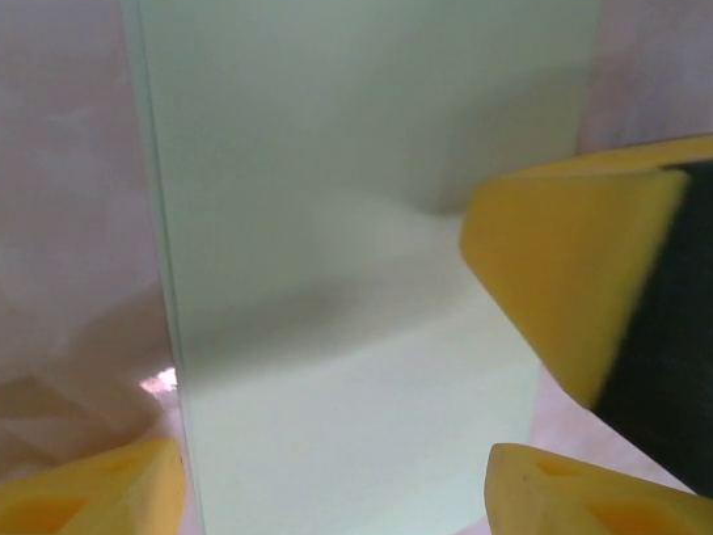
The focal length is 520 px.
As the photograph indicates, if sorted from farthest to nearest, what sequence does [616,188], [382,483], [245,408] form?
1. [382,483]
2. [245,408]
3. [616,188]

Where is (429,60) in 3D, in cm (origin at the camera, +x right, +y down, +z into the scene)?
(1.3, -3.8, 9.7)

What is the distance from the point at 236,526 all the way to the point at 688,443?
8.8cm

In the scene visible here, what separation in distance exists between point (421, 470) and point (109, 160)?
0.10m

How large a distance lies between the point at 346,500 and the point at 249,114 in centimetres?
9.2

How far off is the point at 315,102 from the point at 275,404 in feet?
0.19

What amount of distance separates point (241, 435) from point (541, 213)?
70 mm

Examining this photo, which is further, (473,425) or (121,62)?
(473,425)

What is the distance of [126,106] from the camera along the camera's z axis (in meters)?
0.07

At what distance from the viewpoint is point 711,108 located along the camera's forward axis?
149 millimetres

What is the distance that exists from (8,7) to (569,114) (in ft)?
0.36

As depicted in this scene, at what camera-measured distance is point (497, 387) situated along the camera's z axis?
140 millimetres

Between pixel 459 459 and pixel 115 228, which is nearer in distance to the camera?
pixel 115 228

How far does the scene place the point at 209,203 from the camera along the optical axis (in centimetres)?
8.5

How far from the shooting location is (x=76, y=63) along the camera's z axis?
69mm

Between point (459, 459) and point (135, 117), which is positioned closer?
point (135, 117)

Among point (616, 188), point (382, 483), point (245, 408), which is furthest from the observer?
point (382, 483)

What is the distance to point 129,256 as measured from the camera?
8.1cm

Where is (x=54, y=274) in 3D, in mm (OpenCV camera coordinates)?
(-46, 1, 76)

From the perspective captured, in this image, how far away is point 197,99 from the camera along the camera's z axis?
0.08m

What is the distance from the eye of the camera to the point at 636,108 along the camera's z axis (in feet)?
0.43

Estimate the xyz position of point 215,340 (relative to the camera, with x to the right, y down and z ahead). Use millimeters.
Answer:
(-26, 13, 93)

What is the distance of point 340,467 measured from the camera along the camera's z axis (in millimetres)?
119
